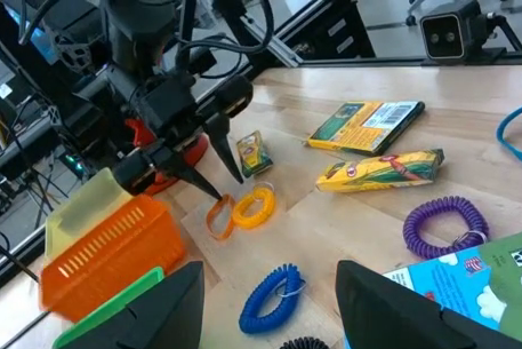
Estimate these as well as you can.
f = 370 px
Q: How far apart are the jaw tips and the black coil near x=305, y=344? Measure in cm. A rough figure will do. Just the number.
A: 14
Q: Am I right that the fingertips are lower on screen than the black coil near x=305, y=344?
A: no
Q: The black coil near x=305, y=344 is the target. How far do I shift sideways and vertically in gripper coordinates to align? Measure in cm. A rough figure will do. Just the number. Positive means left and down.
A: -3, 10
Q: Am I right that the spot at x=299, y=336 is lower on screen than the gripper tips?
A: yes
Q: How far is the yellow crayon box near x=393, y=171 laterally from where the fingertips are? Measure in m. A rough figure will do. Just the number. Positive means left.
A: -0.11
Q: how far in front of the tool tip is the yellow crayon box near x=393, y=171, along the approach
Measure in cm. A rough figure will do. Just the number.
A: 18
